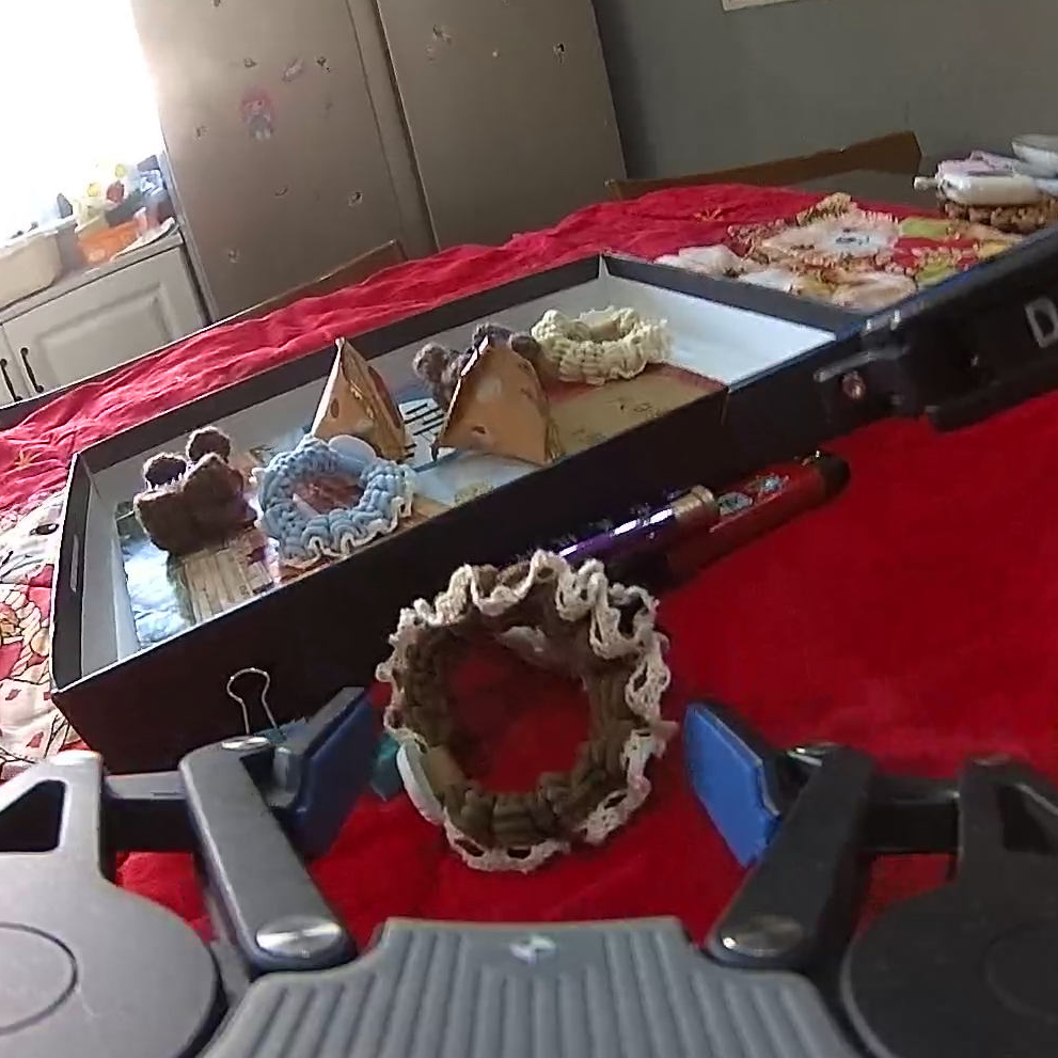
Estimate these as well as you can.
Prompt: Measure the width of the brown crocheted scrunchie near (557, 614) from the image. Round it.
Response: The brown crocheted scrunchie near (557, 614): about 6 cm.

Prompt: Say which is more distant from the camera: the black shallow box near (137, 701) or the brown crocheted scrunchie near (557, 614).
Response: The black shallow box is more distant.

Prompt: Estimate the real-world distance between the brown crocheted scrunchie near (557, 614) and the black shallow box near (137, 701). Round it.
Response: Approximately 12 cm.

